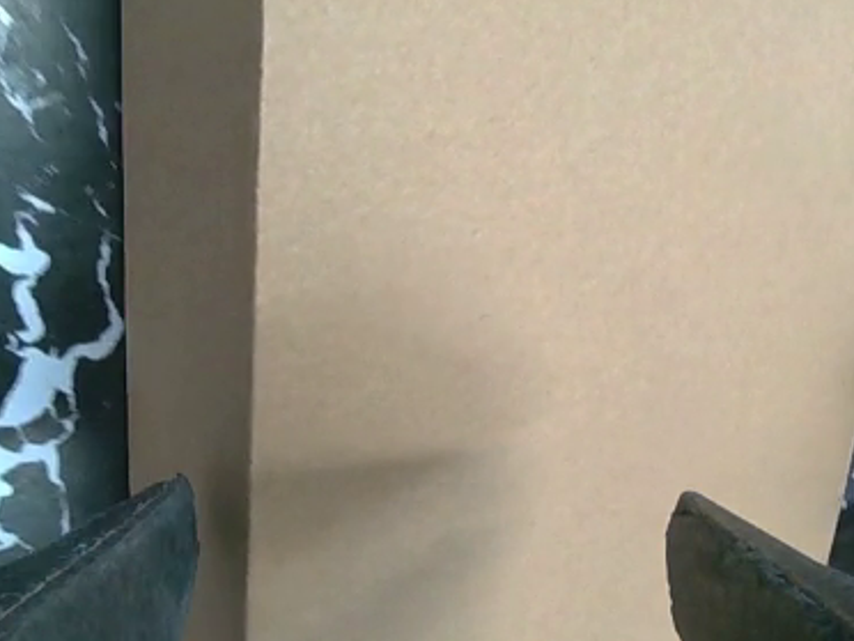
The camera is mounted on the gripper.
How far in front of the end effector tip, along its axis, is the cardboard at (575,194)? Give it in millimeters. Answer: That'd be 49 mm.
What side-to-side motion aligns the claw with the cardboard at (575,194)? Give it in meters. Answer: It's 0.026 m to the right.
